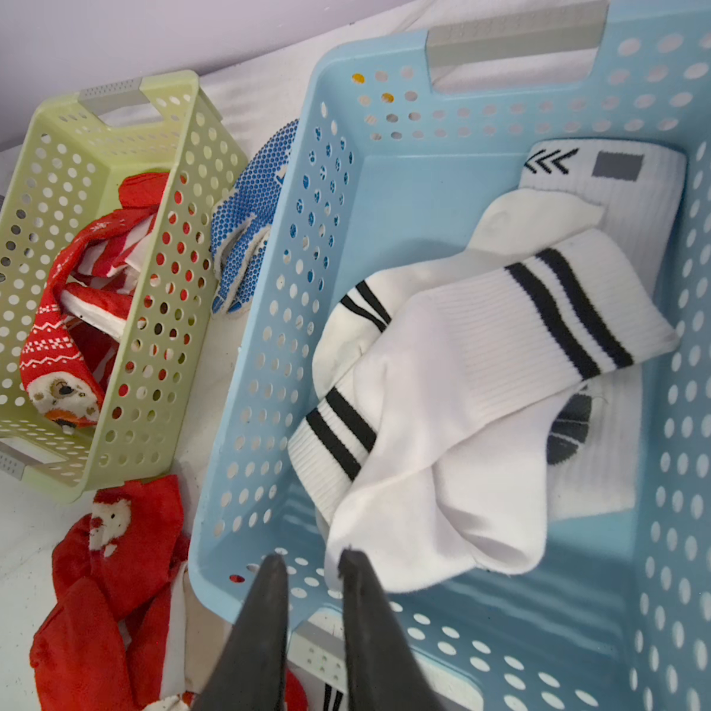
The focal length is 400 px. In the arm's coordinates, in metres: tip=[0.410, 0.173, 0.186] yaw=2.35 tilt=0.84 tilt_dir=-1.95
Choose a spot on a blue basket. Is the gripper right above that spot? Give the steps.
Blue basket: pixel (627, 628)
Spot straight below the gripper: (402, 527)
Offset right in the picture ~ 0.091 m
Offset up in the picture ~ -0.043 m
Picture right, in the arm's axes = (cos(yaw), sin(yaw)) = (cos(2.35), sin(2.35)) = (-0.703, 0.711)
Picture up, in the arm's axes = (-sin(yaw), cos(yaw)) = (-0.711, -0.703)
Move = offset right * picture right + offset up * picture up = 0.091 * (-0.703, 0.711) + (-0.043) * (-0.711, -0.703) = (-0.033, 0.095) m
Goal = tip + move = (0.410, 0.173) + (-0.033, 0.095) = (0.377, 0.268) m
Distance to move = sqrt((-0.033)**2 + 0.095**2) = 0.101 m
Lined up (within 0.02 m)? 0.101 >= 0.02, so no
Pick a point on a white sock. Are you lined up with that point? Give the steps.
White sock: pixel (496, 339)
Spot straight below the gripper: (402, 527)
Offset right in the picture ~ 0.049 m
Offset up in the picture ~ 0.082 m
Picture right, in the arm's axes = (cos(yaw), sin(yaw)) = (cos(2.35), sin(2.35)) = (-0.703, 0.711)
Picture up, in the arm's axes = (-sin(yaw), cos(yaw)) = (-0.711, -0.703)
Move = offset right * picture right + offset up * picture up = 0.049 * (-0.703, 0.711) + 0.082 * (-0.711, -0.703) = (-0.093, -0.023) m
Goal = tip + move = (0.410, 0.173) + (-0.093, -0.023) = (0.317, 0.150) m
Distance to move = sqrt((-0.093)**2 + (-0.023)**2) = 0.096 m
Lined up (within 0.02 m)? 0.096 >= 0.02, so no
